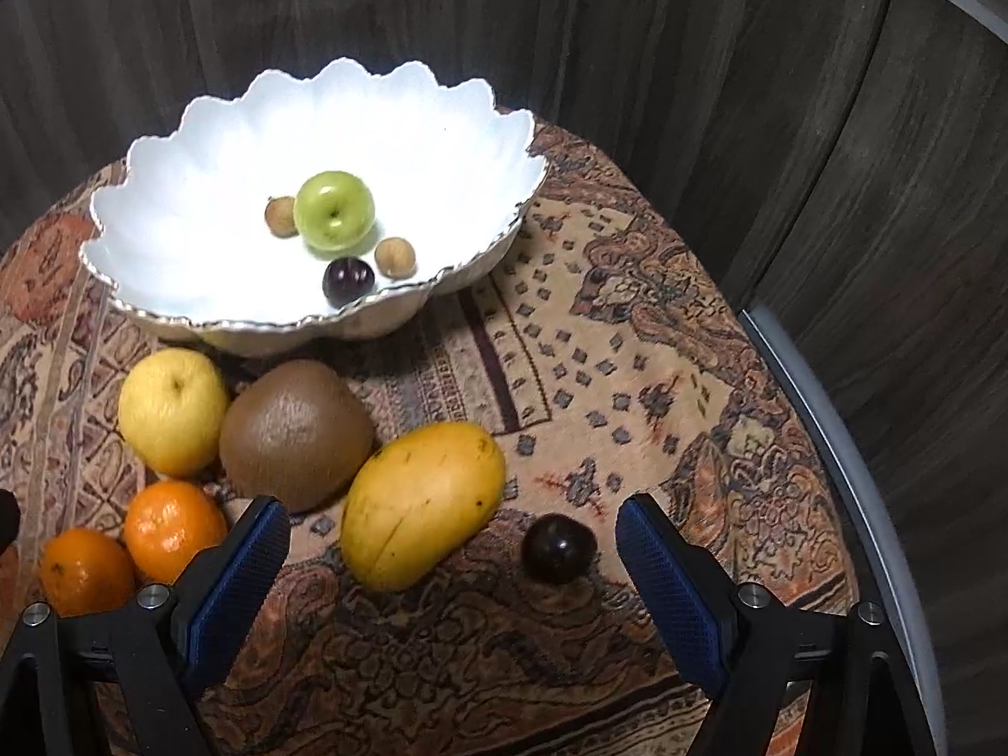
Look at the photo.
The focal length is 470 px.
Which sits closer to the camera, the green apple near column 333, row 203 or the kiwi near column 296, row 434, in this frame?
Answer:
kiwi
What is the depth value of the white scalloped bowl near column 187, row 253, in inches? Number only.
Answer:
10.3
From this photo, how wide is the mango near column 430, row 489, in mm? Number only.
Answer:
47
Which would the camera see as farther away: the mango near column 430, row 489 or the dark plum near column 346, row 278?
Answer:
dark plum
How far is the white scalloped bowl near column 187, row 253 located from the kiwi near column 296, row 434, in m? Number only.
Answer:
0.180
